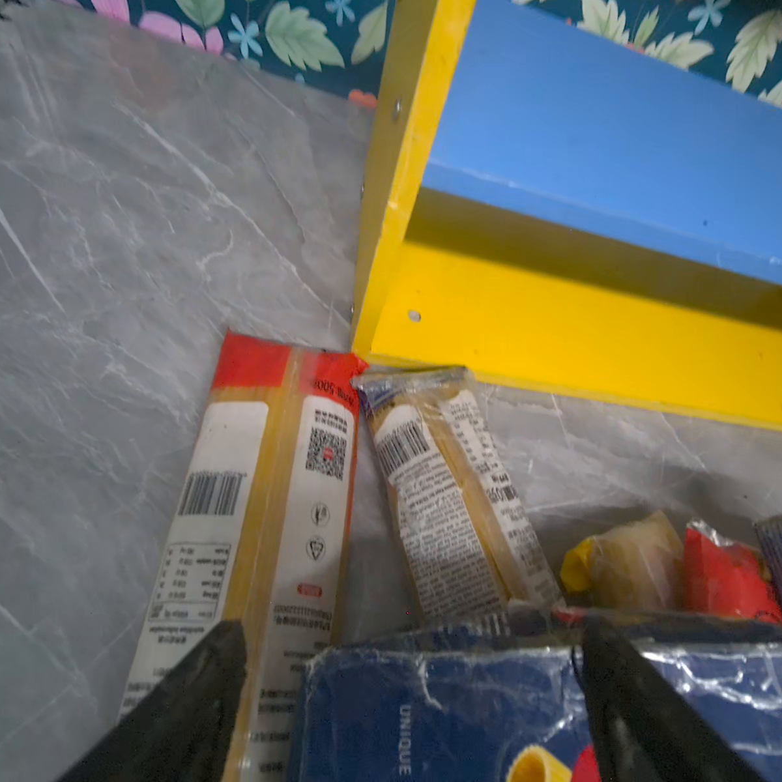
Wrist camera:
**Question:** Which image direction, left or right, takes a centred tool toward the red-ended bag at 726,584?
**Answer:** right

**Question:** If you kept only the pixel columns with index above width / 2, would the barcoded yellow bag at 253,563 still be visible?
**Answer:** no

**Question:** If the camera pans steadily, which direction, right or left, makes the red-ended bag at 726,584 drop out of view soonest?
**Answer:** left

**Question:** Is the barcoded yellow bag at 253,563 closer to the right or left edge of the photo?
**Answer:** left

